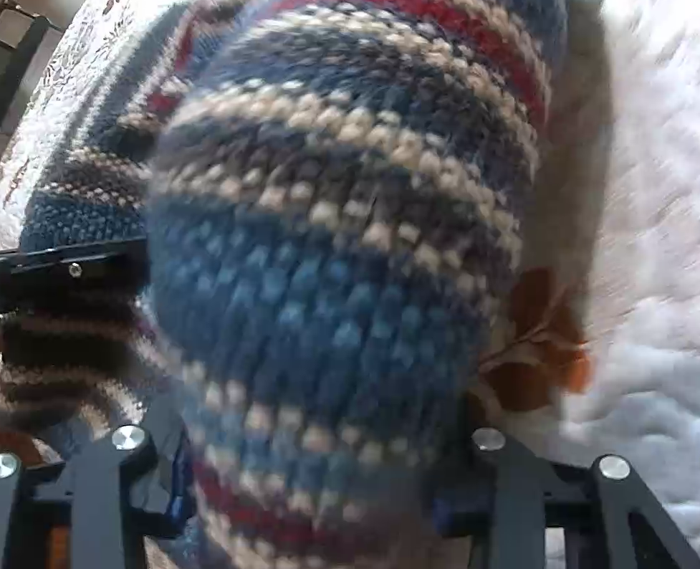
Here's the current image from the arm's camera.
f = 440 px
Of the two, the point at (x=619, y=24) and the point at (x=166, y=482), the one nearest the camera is the point at (x=166, y=482).
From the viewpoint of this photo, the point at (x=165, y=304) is 3.1 inches away.
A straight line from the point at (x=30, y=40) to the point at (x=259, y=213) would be 79.3 inches long.
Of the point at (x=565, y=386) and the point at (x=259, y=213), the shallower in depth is the point at (x=259, y=213).
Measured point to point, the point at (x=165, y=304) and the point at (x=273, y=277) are 1.0 inches apart.
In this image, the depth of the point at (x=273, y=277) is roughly 2.7 inches.
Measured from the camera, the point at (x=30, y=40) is 49.4 inches away.
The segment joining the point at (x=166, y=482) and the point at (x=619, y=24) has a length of 8.5 inches.
